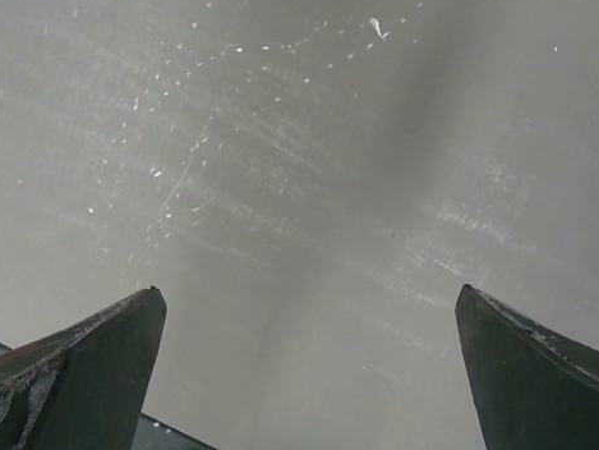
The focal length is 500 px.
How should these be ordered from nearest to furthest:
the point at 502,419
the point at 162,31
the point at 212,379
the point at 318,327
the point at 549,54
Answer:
1. the point at 502,419
2. the point at 549,54
3. the point at 162,31
4. the point at 318,327
5. the point at 212,379

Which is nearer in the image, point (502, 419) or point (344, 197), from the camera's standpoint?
point (502, 419)

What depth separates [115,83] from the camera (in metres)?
0.320

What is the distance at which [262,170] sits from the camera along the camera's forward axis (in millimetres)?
313

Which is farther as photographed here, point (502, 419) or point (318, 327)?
point (318, 327)

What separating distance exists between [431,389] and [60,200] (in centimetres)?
28.0

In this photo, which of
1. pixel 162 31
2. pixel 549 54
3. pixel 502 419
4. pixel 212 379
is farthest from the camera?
pixel 212 379

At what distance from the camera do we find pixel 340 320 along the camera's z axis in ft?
1.070

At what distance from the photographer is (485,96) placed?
277 millimetres

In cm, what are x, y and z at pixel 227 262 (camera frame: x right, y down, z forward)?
(-4.7, 2.5, 33.3)

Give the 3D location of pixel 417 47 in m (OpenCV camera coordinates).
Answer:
(0.066, -0.099, 0.278)

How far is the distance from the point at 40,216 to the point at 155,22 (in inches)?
6.17

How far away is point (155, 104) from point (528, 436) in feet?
0.931

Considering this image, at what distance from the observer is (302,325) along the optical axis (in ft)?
1.092

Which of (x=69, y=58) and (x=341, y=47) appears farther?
(x=69, y=58)

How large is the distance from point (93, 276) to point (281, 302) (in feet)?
0.446

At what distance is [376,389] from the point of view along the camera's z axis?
1.092 feet

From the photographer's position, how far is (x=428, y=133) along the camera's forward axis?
0.288 m

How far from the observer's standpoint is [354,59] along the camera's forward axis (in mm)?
287

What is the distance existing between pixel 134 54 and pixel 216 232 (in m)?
0.121

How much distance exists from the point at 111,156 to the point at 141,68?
60mm

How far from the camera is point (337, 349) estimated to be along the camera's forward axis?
332 mm

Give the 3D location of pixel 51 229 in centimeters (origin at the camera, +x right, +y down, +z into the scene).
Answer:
(-17.2, 0.3, 35.5)
